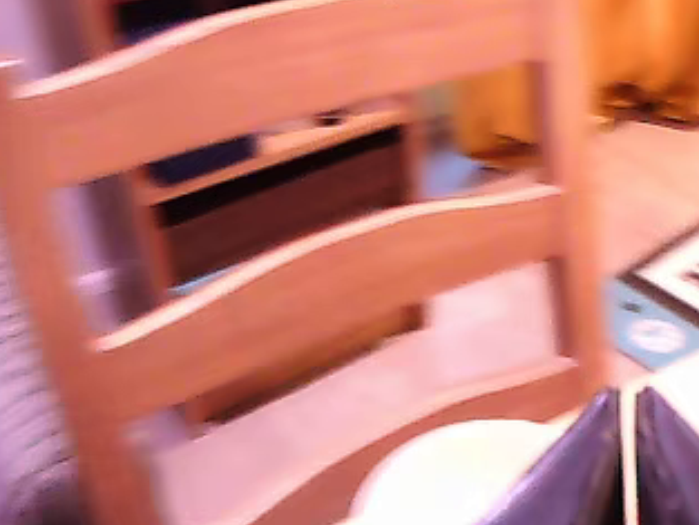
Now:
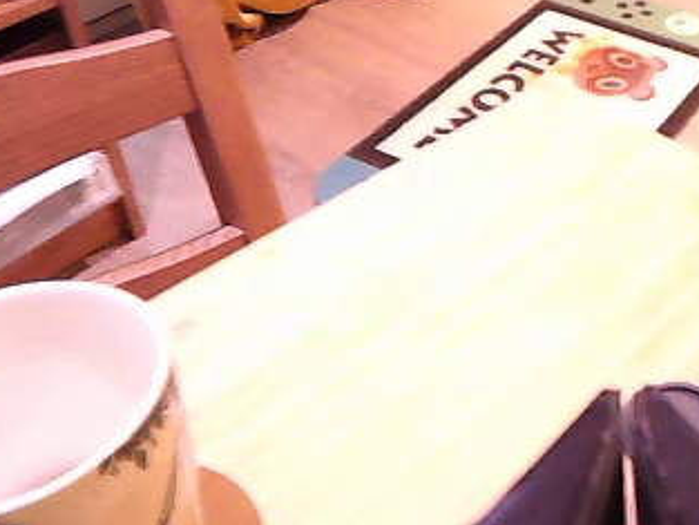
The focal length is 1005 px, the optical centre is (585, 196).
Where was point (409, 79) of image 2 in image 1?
[679, 212]
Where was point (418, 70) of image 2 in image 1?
[689, 204]
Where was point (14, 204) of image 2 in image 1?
hidden
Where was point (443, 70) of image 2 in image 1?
out of view
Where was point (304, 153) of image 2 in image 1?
hidden
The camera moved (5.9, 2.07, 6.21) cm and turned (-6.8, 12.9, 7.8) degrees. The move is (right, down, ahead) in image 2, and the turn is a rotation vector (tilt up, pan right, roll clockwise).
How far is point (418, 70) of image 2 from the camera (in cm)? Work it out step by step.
Match in image 1: (689, 204)
Lens distortion: small
Corrected for the turn = (689, 204) rotated by (6.8, -12.9, -7.8) degrees = (454, 85)
Disparity in x = 454 − 418 = 36 px
Pixels from centre = 454 − 585 = -131 px
Depth = (focal length × move right − pixels from centre × move ahead) / disparity = (1005 × 5.9 − (-131) × 6.21) / 36 = (5929.5 − (-813.51)) / 36 = 6743.01 / 36 = 187.3 cm
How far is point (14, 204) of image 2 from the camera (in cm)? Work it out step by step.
Match in image 1: hidden, so can't triangulate
Depth ≈ 128.0 cm
